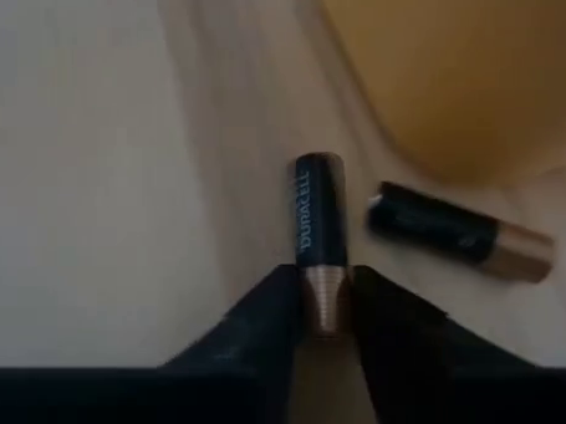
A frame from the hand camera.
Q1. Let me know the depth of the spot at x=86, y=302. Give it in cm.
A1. 9.9

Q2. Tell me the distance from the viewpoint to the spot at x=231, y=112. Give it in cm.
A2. 11.9

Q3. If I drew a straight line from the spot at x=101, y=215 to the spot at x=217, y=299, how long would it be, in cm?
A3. 3.8

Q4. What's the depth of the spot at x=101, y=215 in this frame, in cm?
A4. 10.6

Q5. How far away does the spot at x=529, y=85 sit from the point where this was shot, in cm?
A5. 8.3

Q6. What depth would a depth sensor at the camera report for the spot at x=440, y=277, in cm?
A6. 10.4

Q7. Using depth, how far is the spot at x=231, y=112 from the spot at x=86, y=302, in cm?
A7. 6.5

